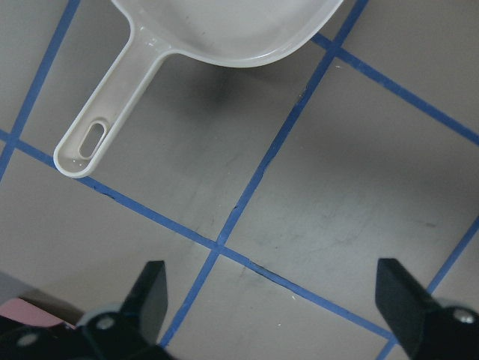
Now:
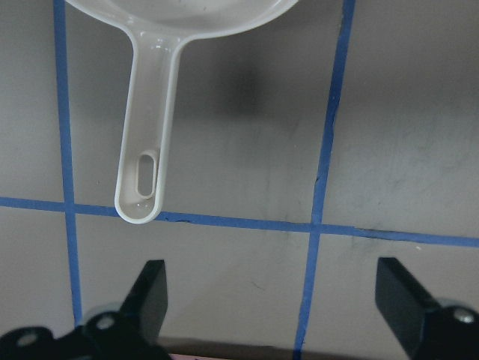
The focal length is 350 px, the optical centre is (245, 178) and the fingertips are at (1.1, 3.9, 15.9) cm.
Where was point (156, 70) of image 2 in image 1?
[140, 61]
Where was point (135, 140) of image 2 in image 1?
[97, 108]
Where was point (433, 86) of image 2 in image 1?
[351, 172]
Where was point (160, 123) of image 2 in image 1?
[124, 104]
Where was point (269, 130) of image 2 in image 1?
[213, 151]
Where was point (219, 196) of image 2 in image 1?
[149, 187]
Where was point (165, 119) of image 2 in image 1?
[129, 102]
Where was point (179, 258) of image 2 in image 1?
[90, 226]
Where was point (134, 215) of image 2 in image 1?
[66, 167]
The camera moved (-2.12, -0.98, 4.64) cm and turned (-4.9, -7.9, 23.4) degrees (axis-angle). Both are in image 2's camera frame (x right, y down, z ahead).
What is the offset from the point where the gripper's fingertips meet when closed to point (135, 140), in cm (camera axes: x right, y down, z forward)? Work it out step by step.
Match in image 1: (97, 108)
Lens distortion: small
With the camera's turn undone = (97, 108) rotated by (4.9, 7.9, -23.4) degrees = (128, 135)
Parallax in x = 128 − 135 = -7 px, too small to triangulate
Estimated depth ≈ 23.8 cm
Right of the camera = (x − centre x) × depth / focal length = (135 − 245) × 23.8 / 350 = -7.5 cm
Down from the camera = (y − centre y) × depth / focal length = (140 − 178) × 23.8 / 350 = -2.6 cm
Offset = (right, down, depth) − fingertips = (-7.5, -2.6, 23.8) − (1.1, 3.9, 15.9) = (-8.6, -6.5, 7.9) cm
Between the fingers? no
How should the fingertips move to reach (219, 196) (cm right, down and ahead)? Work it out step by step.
Match in image 1: (149, 187)
Lens distortion: small
With the camera's turn undone = (149, 187) rotated by (4.9, 7.9, -23.4) degrees = (203, 185)
Parallax in x = 203 − 219 = -16 px
Pixels from centre = 203 − 245 = -42 px
Depth = (focal length × move right − pixels from centre × move ahead) / parallax = (350 × (-2.12) − (-42) × 4.64) / (-16) = (-742 − (-194.88)) / (-16) = -547.12 / (-16) = 34.2 cm
Right of the camera = (x − centre x) × depth / focal length = (219 − 245) × 34.2 / 350 = -2.5 cm
Down from the camera = (y − centre y) × depth / focal length = (196 − 178) × 34.2 / 350 = 1.8 cm
Offset = (right, down, depth) − fingertips = (-2.5, 1.8, 34.2) − (1.1, 3.9, 15.9) = (-3.6, -2.1, 18.3) cm
Between the fingers? no
